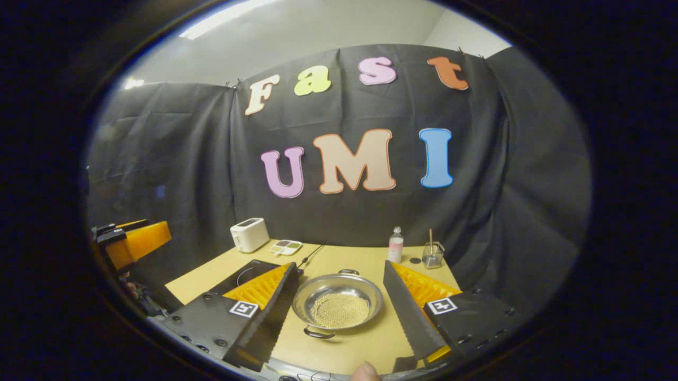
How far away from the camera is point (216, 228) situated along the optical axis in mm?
898

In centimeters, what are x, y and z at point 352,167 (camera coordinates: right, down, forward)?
(6.2, -14.8, 80.6)

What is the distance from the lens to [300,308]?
0.395m

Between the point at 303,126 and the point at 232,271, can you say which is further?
the point at 303,126

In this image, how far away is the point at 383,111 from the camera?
71.7cm

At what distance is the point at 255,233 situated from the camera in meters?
0.840

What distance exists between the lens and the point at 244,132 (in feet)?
3.059

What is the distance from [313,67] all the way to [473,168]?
110.5 cm

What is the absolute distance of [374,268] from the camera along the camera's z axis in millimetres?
672

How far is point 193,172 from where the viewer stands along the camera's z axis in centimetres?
76.2

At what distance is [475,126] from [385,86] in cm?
51.9

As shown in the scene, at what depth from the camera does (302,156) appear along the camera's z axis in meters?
0.851

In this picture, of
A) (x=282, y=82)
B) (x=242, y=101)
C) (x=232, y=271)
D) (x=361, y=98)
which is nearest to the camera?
(x=232, y=271)

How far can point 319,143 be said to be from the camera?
2.686ft

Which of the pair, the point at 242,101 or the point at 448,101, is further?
the point at 242,101

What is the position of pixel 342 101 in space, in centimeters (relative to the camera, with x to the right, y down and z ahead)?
(1.5, -54.0, 75.3)

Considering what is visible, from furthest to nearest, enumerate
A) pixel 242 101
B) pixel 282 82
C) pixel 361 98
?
pixel 242 101 → pixel 282 82 → pixel 361 98

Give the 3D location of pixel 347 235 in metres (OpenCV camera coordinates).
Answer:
(0.044, 0.245, 0.889)

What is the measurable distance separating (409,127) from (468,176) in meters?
0.402

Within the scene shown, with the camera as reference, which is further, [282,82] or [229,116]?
[229,116]

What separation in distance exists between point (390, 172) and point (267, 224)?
2.572 feet

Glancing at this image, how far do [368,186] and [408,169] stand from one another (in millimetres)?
213

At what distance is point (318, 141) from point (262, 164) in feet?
1.216
